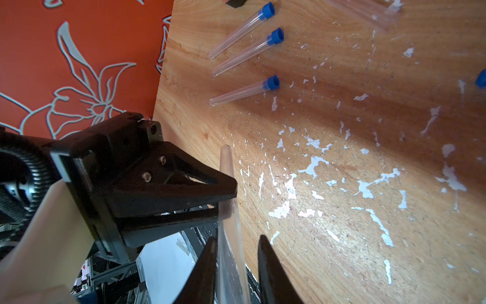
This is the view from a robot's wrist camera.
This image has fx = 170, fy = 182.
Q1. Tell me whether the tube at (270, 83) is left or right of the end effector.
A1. Right.

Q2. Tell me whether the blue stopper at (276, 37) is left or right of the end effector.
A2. Right.

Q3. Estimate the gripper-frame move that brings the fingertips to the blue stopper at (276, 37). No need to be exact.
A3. Right by 0.05 meters, up by 0.11 meters and forward by 0.20 meters.

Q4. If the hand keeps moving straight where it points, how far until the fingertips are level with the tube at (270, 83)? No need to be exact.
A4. 0.18 meters.

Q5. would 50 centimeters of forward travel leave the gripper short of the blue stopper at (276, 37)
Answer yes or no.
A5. No.

